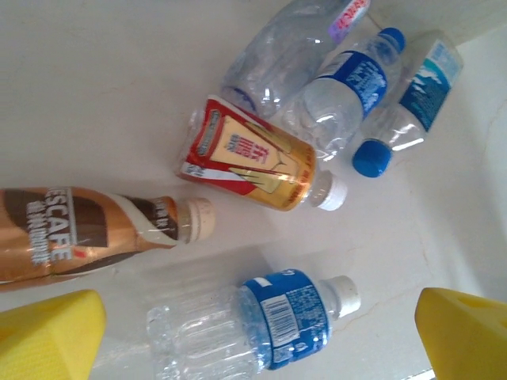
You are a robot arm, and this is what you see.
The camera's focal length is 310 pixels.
As pictured, is the brown-labelled bottle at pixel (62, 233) to the left or the right of the gripper fingers?
A. left B. right

A

On which side of the gripper does the blue label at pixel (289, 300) appear in the picture, right or left?
A. left B. right

B

With the brown-labelled bottle as the fixed target, is the blue label moved down or up in the image?
A. down B. up

B

